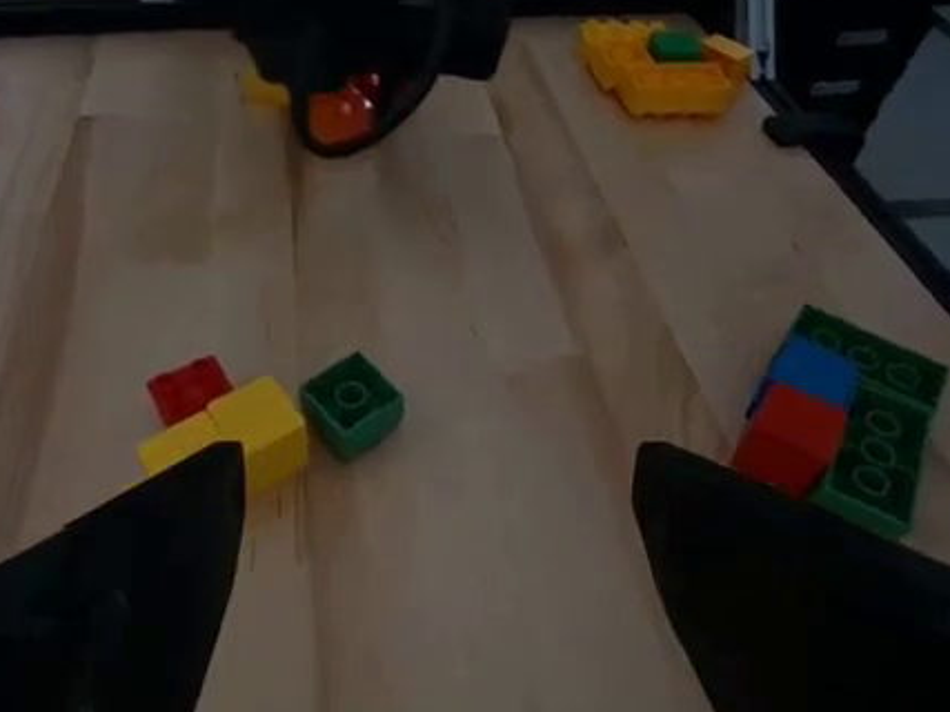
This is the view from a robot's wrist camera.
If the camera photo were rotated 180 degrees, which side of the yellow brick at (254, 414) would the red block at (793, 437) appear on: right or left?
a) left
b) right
a)
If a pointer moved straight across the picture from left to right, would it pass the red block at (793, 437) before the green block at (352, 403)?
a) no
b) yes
a)
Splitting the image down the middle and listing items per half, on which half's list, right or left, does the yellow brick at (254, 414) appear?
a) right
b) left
b)
